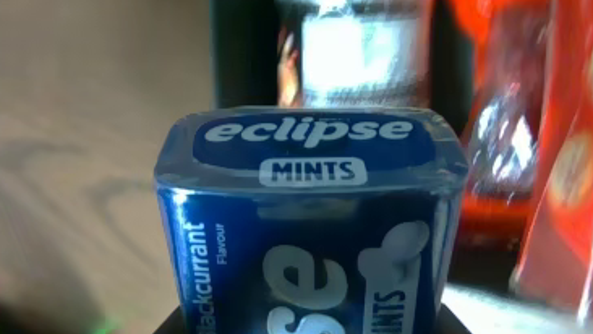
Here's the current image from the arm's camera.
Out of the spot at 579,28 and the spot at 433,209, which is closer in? The spot at 433,209.
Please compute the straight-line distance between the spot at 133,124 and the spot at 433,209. ~0.305 m.
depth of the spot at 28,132 ~0.394 m.
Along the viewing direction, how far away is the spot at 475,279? ~0.187 m.
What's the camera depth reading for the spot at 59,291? ~0.437 m.
